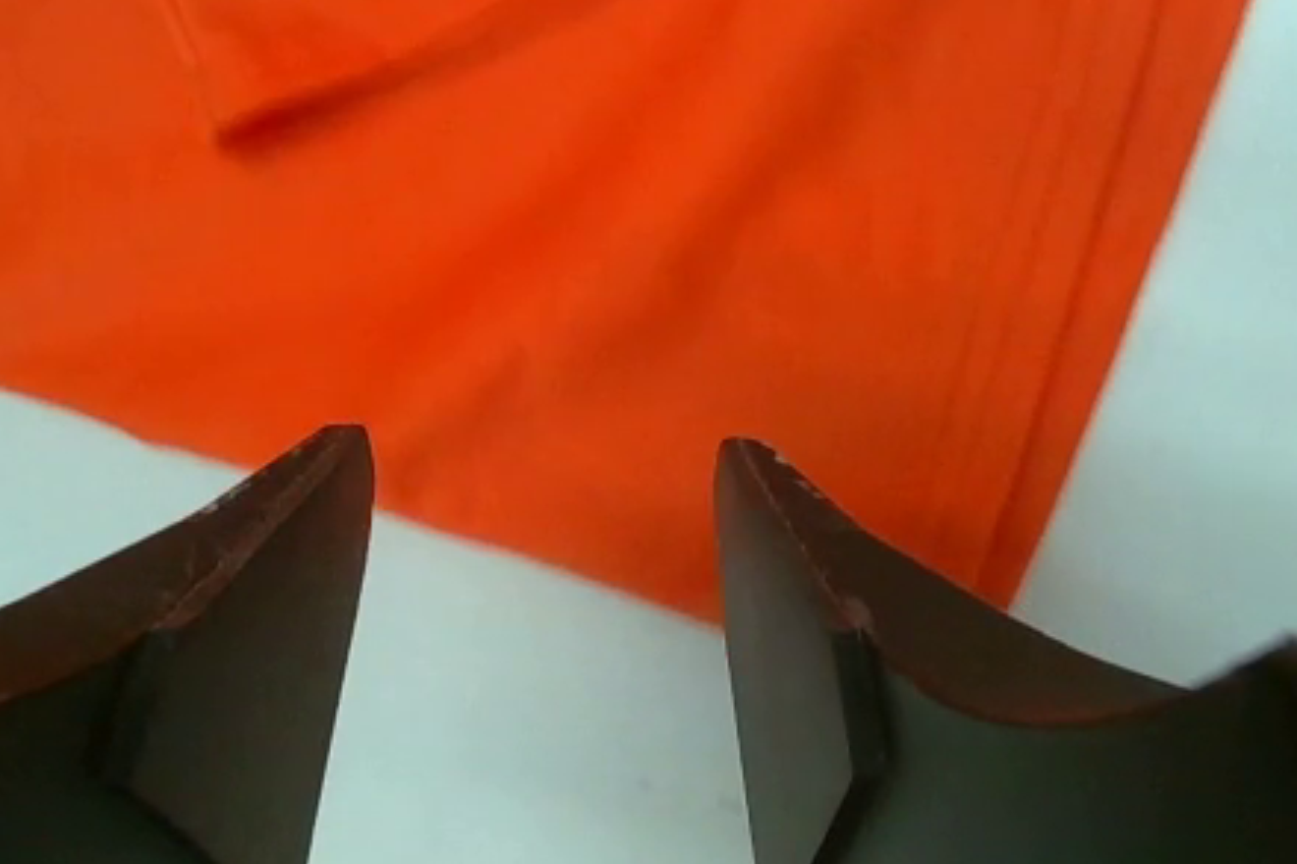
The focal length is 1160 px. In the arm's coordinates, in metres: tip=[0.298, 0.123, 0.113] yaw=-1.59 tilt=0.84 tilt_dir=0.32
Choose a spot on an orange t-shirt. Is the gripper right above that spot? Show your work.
Orange t-shirt: pixel (561, 48)
Spot straight below the gripper: (724, 369)
Error right in the image ≈ -0.037 m
Error up in the image ≈ 0.067 m
Image right, in the arm's axes = (cos(yaw), sin(yaw)) = (cos(-1.59), sin(-1.59)) = (-0.019, -1.000)
Image up, in the arm's axes = (-sin(yaw), cos(yaw)) = (1.000, -0.019)
Move = error right × image right + error up × image up = -0.037 × (-0.019, -1.000) + 0.067 × (1.000, -0.019) = (0.068, 0.036) m
Goal = tip + move = (0.298, 0.123) + (0.068, 0.036) = (0.366, 0.159) m
Length of the move = √(0.068² + 0.036²) = 0.077 m
Lined up (within 0.02 m)? 0.077 ≥ 0.02, so no
